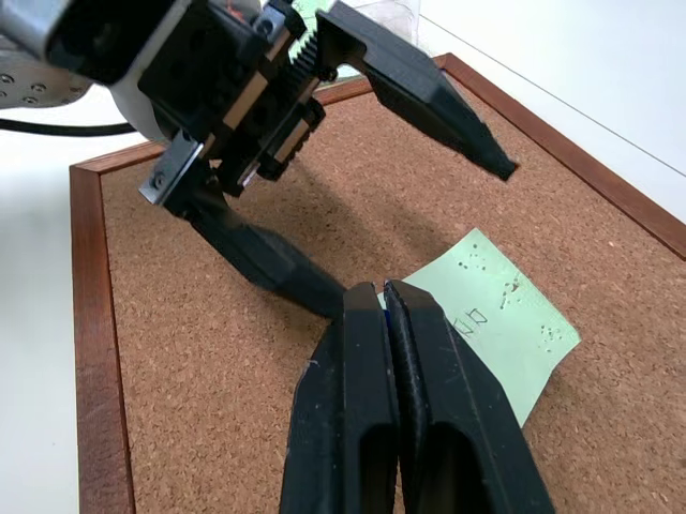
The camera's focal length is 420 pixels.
closest between the point at (187,417) and the point at (387,490): The point at (387,490).
distance camera to the point at (309,395): 6.4 centimetres.
distance camera to the point at (448,363): 6.6 centimetres.
distance camera to the point at (631,118): 28.8 centimetres.
